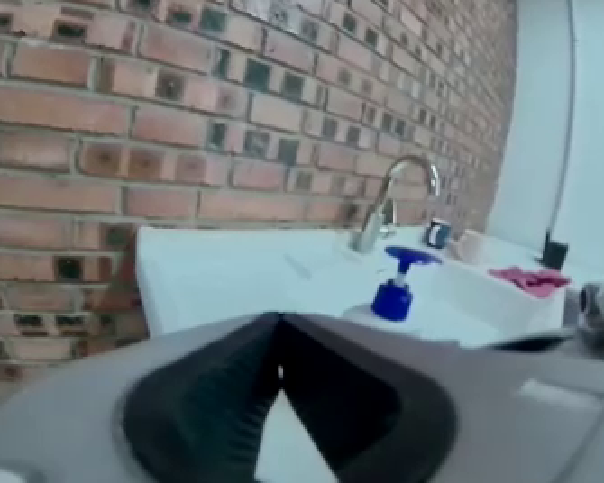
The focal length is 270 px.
[request] What's the distance from my viewpoint to the soap dispenser at (395, 291)?
[reply] Approx. 21 centimeters
[request] Is it pixel (294, 130) or pixel (114, 175) that's farther from the camera?
[reply] Pixel (294, 130)
[request] How much extra distance from the camera does pixel (440, 89) have compared with pixel (316, 76)?
[reply] Approx. 29 centimeters
[request] Tell me the distance between pixel (294, 130) and the soap dispenser at (395, 291).
[reply] Approx. 38 centimeters
[request] Could you estimate how far pixel (62, 253) is from the camera?
[reply] Approx. 33 centimeters
[request] what is distance of pixel (201, 24) to the camera
[reply] Approx. 31 centimeters
